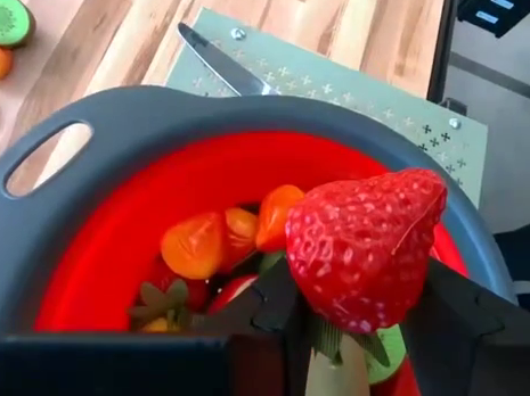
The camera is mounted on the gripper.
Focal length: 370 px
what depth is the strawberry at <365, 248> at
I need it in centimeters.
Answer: 7.0 centimeters
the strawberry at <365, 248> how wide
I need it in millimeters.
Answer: 29 millimeters
